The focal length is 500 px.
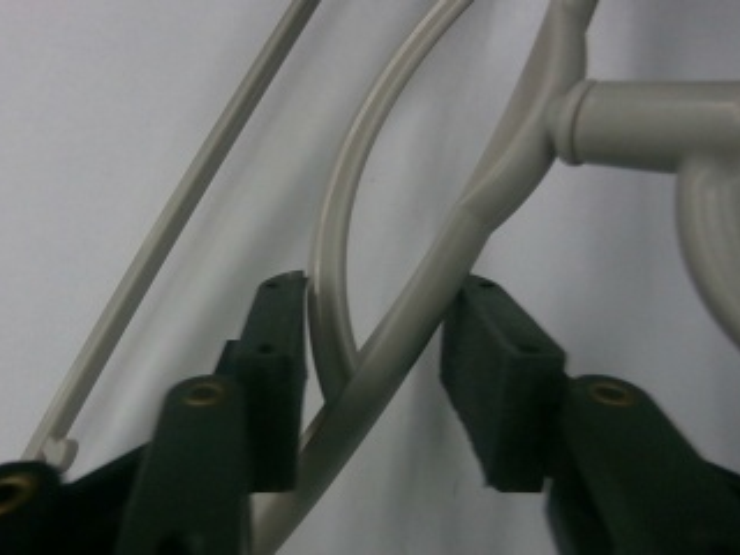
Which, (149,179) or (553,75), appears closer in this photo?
(553,75)

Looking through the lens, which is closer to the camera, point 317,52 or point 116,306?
point 116,306

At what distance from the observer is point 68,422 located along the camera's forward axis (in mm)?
171

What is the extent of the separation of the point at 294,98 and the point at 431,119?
0.198ft

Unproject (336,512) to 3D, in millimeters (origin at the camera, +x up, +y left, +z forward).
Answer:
(-66, 10, 141)

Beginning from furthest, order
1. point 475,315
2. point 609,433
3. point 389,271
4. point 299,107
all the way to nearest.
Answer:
point 299,107 → point 389,271 → point 475,315 → point 609,433

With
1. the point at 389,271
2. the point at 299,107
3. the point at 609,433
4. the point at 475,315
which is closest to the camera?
the point at 609,433

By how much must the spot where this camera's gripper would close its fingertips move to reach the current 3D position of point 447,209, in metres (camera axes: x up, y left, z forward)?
(0.030, -0.024, 0.057)

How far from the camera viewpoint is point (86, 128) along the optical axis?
235 mm

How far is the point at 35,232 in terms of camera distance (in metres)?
0.21

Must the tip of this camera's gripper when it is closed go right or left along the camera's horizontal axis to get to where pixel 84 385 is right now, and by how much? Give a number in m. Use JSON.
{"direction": "left", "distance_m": 0.104}

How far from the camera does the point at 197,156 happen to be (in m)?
0.20

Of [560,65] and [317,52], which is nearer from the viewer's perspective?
[560,65]

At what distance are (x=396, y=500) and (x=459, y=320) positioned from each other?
7.1 cm

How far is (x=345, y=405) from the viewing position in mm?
92

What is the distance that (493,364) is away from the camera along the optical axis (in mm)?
77

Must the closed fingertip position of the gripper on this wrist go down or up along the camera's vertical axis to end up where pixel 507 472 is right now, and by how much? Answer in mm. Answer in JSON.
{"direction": "down", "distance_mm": 21}

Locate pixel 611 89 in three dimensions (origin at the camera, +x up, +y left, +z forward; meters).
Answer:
(0.026, -0.033, 0.072)

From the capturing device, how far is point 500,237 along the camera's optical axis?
0.533 feet

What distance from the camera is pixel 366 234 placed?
17.5 cm

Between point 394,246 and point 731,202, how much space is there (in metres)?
0.11

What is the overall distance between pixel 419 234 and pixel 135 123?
15.0 cm

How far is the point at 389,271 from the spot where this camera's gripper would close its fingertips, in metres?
0.05

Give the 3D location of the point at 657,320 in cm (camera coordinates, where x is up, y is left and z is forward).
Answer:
(-1.2, -7.9, 14.3)

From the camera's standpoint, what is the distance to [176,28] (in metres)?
0.25

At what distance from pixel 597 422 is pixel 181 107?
0.22 m

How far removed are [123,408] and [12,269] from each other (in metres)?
0.10
